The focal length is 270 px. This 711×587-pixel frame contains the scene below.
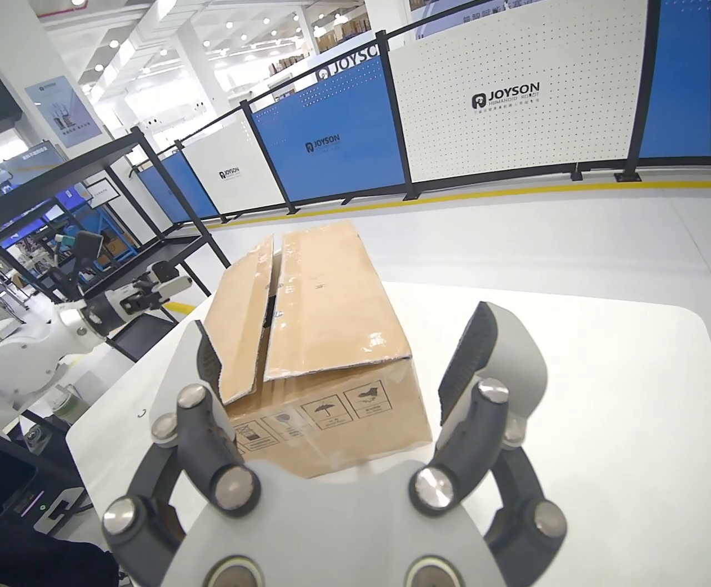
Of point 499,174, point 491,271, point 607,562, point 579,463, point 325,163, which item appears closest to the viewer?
point 607,562

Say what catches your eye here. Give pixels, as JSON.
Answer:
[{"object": "poster", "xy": [64, 113]}, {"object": "box", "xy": [311, 334]}]

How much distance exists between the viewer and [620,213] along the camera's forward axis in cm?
140.1

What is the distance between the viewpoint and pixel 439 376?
36.7 centimetres

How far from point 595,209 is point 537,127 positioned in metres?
0.705

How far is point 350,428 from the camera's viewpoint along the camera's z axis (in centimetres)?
26.9

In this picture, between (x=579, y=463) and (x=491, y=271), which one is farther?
(x=491, y=271)

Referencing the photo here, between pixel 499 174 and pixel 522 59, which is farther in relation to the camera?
pixel 499 174

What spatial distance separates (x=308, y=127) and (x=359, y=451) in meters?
2.827

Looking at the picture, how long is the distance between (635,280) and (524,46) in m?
1.518

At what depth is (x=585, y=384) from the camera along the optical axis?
0.292m

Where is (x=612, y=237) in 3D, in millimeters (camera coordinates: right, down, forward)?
(1383, -284, 1296)

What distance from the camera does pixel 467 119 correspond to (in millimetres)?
1904

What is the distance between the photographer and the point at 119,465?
437 mm

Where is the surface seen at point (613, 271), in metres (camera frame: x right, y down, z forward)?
(1.227, -0.096, 1.153)

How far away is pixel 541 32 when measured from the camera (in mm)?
1399

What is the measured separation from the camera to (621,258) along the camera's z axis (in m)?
1.185

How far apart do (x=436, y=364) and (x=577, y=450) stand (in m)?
0.174
